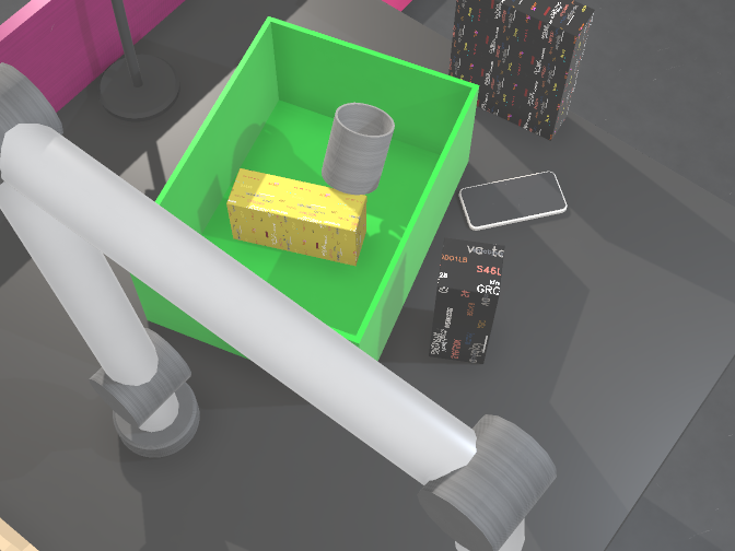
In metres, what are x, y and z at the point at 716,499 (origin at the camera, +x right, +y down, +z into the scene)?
(0.678, 0.434, 2.143)

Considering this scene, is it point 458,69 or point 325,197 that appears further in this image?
point 458,69

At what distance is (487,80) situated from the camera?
5.137 ft

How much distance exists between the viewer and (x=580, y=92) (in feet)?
8.620

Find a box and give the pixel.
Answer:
(298, 217)

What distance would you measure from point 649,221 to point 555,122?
0.624ft

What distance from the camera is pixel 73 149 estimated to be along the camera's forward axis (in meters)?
0.927

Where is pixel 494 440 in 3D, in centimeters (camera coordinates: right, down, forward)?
(10.1, 13.0, 87.7)

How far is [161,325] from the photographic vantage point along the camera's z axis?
1.448 meters

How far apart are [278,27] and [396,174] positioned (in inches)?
10.20

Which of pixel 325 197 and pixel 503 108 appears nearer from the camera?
pixel 325 197

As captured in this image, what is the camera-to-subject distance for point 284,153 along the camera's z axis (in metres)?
1.579

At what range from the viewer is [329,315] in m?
1.454

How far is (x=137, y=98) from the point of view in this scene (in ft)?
5.271

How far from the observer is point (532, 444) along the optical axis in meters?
0.875

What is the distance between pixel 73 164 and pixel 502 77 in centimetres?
78.2

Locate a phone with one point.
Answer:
(512, 200)

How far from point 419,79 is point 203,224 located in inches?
13.78
